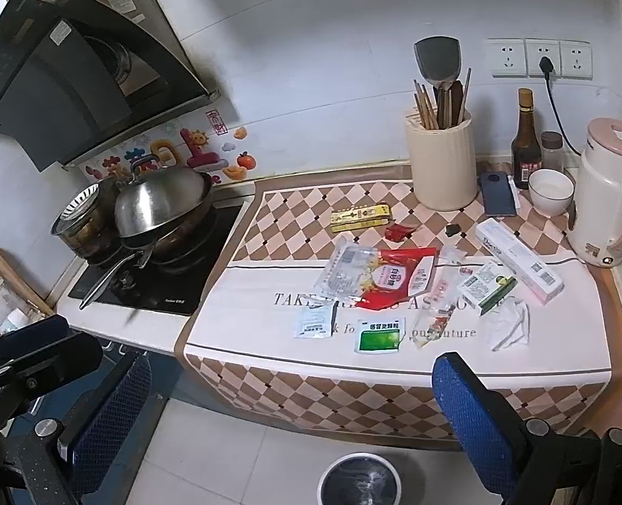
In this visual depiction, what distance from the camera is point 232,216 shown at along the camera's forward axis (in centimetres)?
95.6

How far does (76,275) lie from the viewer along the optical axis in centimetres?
109.9

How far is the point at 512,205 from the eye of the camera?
64.1 centimetres

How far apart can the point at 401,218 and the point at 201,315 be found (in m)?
0.50

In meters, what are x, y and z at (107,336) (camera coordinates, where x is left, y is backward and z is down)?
(0.573, -0.804, 0.237)

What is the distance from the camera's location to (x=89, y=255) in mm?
955

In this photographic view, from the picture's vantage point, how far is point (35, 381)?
88 millimetres

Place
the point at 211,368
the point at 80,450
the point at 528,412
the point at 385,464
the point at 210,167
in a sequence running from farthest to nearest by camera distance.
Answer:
the point at 210,167 → the point at 385,464 → the point at 211,368 → the point at 528,412 → the point at 80,450

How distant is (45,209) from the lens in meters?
0.99

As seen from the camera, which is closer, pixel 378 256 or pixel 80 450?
pixel 80 450

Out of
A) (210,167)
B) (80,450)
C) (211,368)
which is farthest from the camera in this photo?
(210,167)

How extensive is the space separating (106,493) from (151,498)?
0.706 ft

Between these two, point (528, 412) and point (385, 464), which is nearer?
point (528, 412)

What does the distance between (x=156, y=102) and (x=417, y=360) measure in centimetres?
83.4

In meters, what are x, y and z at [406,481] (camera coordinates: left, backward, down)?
(-0.342, -0.934, 0.789)

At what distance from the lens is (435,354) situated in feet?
1.61

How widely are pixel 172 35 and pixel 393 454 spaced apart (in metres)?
1.46

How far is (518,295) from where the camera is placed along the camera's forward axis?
50.2cm

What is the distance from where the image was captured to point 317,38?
63.1 centimetres

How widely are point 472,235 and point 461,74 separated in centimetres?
35.1

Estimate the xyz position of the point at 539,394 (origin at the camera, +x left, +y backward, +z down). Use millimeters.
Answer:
(-358, -400, 216)

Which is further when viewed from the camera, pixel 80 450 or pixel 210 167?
pixel 210 167

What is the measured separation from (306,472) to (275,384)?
738 millimetres
